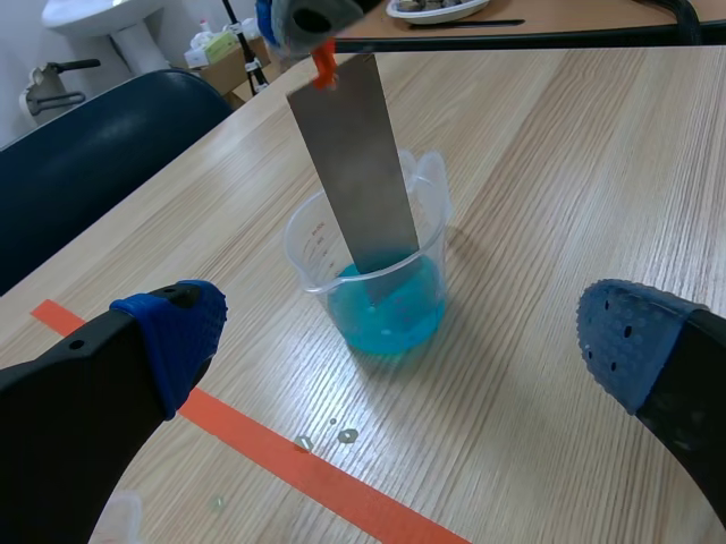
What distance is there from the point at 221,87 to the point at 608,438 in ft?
6.938

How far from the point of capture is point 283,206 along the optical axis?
44.0 centimetres

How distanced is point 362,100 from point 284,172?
0.306m

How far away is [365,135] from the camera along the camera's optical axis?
20.7 cm

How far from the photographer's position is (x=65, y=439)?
0.068m

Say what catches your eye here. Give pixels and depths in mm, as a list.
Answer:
- grey metal strip [357, 159]: 215 mm

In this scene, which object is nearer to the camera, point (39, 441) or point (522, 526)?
point (39, 441)

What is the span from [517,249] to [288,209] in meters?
0.221

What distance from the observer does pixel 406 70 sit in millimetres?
589

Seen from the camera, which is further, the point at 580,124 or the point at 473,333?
the point at 580,124

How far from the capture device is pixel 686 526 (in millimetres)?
191

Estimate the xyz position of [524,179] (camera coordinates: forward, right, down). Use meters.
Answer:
(0.376, 0.134, -0.086)

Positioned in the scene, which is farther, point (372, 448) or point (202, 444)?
point (202, 444)

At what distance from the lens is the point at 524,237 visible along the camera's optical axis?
0.331m

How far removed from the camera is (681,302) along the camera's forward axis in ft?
0.261

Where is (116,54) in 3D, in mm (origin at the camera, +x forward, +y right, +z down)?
(2122, -1200, -1090)

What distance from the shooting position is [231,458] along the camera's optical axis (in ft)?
0.877

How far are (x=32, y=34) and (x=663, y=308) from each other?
8.534ft
